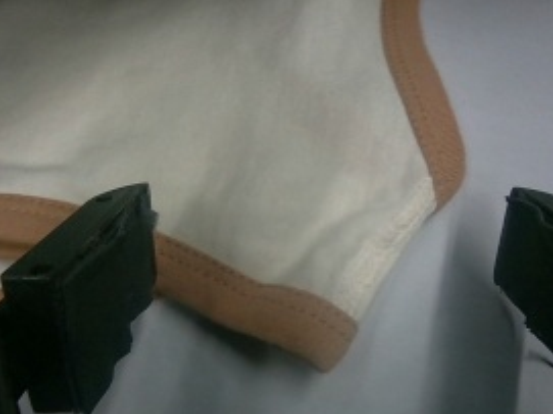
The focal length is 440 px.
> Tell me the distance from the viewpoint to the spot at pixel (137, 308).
Roughly 8.4 cm
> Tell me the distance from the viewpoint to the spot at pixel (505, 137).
Roughly 11.4 cm
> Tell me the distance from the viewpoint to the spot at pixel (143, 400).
Roughly 9.9 cm
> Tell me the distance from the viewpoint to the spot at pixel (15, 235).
Roughly 10.0 cm
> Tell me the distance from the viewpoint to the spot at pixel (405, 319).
Roughly 10.0 cm
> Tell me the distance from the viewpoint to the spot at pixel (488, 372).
Roughly 9.5 cm
